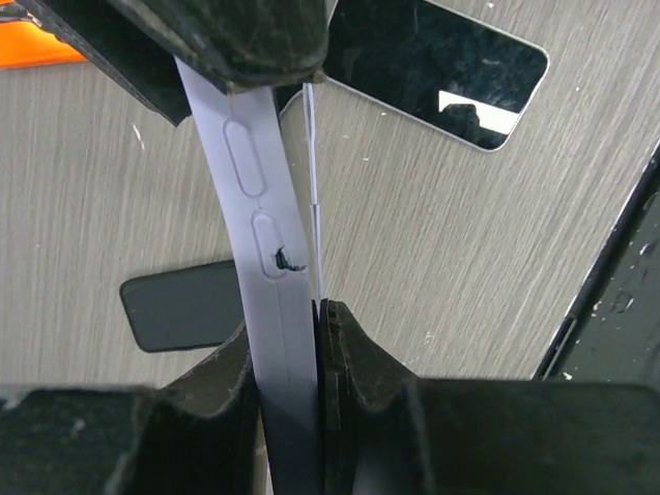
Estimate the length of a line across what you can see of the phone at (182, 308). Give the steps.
Actual size ≈ 7.5 cm
Edges: (176, 271), (190, 348)
Size in pixels = √((190 − 176)² + (348 − 271)²) = 78 px
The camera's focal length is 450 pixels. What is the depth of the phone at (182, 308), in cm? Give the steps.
Distance = focal length × actual size ÷ size in pixels = 450 × 7.5 ÷ 78 = 43.3 cm
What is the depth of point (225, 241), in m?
0.39
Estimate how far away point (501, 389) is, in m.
0.03
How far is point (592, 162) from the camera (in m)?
0.29
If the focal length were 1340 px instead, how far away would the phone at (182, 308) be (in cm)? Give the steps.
Distance = focal length × actual size ÷ size in pixels = 1340 × 7.5 ÷ 78 = 128.8 cm
